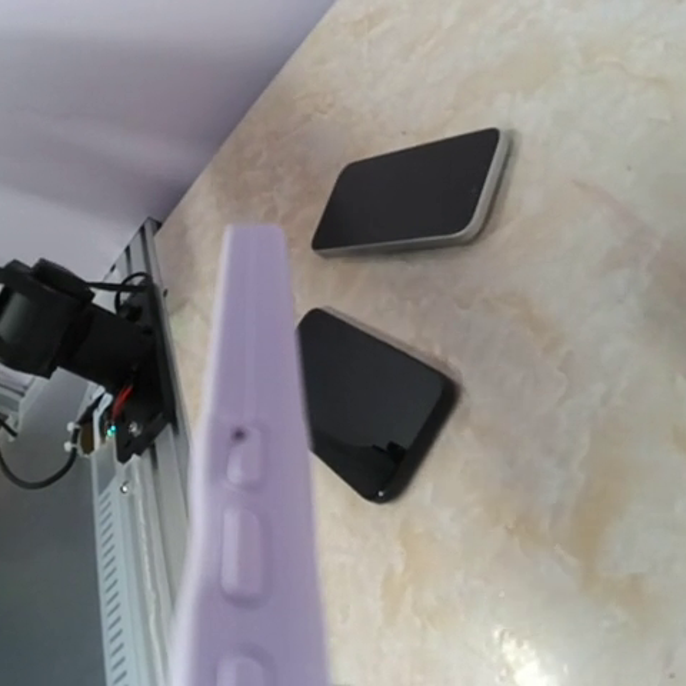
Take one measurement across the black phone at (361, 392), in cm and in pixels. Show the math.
Real size ≈ 7.0 cm
Edge pixels: (324, 461), (388, 344)
Size in pixels = √((388 - 324)² + (461 - 344)²) = 133 px
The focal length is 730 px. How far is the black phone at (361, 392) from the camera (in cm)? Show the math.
Depth = focal length · real size / size in pixels = 730 · 7.0 / 133 = 38.4 cm
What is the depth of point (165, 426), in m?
0.557
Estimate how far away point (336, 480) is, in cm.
38.1
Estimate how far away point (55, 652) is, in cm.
54.6
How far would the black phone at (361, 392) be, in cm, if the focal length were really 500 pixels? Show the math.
Depth = focal length · real size / size in pixels = 500 · 7.0 / 133 = 26.3 cm
